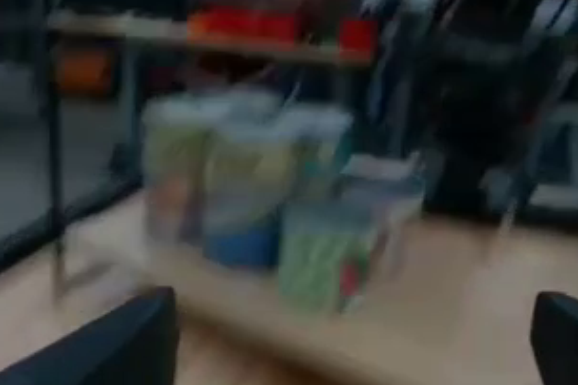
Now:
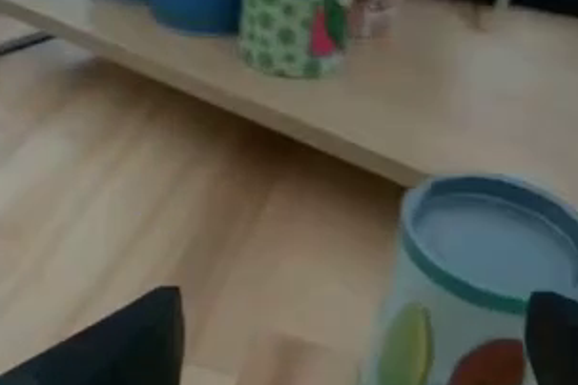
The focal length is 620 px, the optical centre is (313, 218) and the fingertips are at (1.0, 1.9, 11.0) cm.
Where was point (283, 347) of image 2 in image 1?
out of view
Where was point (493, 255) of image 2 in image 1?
out of view
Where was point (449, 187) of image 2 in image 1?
out of view
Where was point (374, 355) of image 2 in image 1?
out of view
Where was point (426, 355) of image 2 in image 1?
out of view
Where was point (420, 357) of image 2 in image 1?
out of view
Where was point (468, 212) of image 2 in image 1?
out of view
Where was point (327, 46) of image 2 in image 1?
[353, 288]
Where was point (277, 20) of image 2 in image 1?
[310, 266]
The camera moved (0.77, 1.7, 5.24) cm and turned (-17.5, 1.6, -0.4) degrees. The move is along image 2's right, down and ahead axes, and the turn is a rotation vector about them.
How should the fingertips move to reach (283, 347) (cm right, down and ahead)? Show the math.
In image 1: out of view, so can't triangulate
Depth ~ 25.9 cm
Right of the camera = (x - centre x) * depth / focal length = (283 - 313) * 25.9 / 620 = -1.3 cm
Down from the camera = (y - centre y) * depth / focal length = (347 - 218) * 25.9 / 620 = 5.4 cm
From the fingertips = (right, down, depth) - fingertips = (-1.3, 5.4, 25.9) - (1.0, 1.9, 11.0) = (-2.3, 3.5, 14.9) cm
Between the fingers? no
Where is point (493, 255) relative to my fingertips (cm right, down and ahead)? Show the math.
In image 1: out of view, so can't triangulate
Depth ~ 20.2 cm
Right of the camera = (x - centre x) * depth / focal length = (493 - 313) * 20.2 / 620 = 5.9 cm
Down from the camera = (y - centre y) * depth / focal length = (255 - 218) * 20.2 / 620 = 1.2 cm
From the fingertips = (right, down, depth) - fingertips = (5.9, 1.2, 20.2) - (1.0, 1.9, 11.0) = (4.9, -0.7, 9.2) cm
Between the fingers? no
